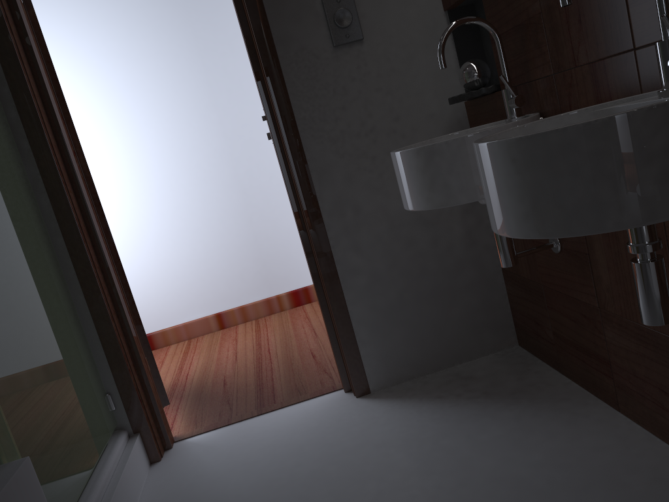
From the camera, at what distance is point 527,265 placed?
1956 mm

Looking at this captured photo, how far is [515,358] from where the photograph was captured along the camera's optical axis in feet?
7.06

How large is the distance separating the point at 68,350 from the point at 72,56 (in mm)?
2185

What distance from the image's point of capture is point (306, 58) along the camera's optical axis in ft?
6.52

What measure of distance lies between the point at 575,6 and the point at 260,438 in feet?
5.43

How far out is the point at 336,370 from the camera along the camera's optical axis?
249 cm

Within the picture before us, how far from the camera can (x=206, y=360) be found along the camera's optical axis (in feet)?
10.3

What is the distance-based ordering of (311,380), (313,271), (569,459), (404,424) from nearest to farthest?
(569,459), (404,424), (313,271), (311,380)

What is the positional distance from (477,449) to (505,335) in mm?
682

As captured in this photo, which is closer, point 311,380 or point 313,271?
point 313,271

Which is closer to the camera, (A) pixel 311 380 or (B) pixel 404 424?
(B) pixel 404 424

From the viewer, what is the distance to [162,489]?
1.91m

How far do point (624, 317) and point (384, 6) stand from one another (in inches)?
50.1

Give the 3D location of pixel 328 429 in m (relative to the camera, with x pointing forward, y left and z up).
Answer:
(2.00, 0.02, -0.62)

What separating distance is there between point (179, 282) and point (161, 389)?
143 centimetres

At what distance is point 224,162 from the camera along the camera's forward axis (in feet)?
11.6

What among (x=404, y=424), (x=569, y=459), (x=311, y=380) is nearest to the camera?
(x=569, y=459)

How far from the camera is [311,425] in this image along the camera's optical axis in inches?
81.5

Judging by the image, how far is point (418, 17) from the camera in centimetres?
202

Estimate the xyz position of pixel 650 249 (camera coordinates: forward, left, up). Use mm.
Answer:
(1025, -559, 3)

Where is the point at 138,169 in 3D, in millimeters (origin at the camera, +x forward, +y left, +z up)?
(3474, 1173, 488)

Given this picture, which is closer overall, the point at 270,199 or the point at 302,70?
the point at 302,70

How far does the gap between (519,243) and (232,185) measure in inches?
81.2
